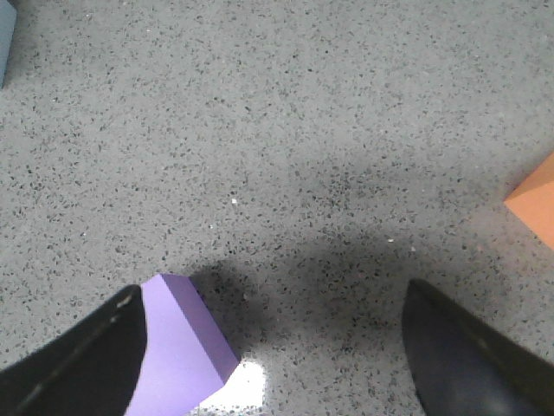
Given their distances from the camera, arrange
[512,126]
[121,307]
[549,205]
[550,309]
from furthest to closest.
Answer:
[512,126] → [550,309] → [549,205] → [121,307]

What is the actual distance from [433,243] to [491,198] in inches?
1.83

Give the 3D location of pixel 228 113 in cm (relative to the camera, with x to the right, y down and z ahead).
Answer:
(-3.0, -5.6, 28.1)

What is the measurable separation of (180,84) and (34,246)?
0.137 m

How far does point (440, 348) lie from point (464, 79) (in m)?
0.236

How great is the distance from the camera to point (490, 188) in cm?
26.7

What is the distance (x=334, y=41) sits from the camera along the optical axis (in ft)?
0.953

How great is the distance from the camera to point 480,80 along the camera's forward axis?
0.283 meters

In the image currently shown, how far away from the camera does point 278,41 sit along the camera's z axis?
0.956 feet

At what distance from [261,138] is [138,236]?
0.099m

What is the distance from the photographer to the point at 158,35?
29.4 centimetres

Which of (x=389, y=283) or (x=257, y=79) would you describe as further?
(x=257, y=79)

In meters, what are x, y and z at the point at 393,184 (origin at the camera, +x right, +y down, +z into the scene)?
(0.075, -0.009, 0.269)

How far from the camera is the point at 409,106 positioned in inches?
11.01

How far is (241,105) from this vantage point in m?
0.282

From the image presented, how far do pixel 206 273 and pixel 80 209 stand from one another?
0.089 meters

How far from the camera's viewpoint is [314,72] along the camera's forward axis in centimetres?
28.6

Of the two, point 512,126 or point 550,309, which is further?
point 512,126

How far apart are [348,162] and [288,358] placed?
0.124m

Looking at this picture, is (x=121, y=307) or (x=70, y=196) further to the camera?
(x=70, y=196)

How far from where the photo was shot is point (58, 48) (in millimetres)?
294

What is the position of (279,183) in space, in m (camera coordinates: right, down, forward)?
(0.003, -0.009, 0.270)

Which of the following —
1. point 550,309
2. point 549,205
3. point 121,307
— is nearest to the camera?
point 121,307
